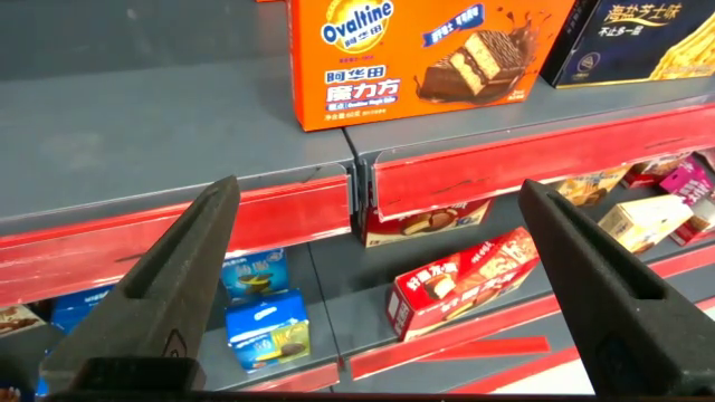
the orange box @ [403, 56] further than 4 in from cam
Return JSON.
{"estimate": true}
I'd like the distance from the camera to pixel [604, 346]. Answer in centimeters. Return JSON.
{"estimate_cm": 8.0}
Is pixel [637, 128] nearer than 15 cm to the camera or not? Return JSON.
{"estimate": false}
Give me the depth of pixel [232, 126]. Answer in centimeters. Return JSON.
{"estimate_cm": 24.7}
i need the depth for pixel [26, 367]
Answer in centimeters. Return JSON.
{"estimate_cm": 51.1}
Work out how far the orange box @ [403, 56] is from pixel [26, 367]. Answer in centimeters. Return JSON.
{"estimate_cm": 65.9}
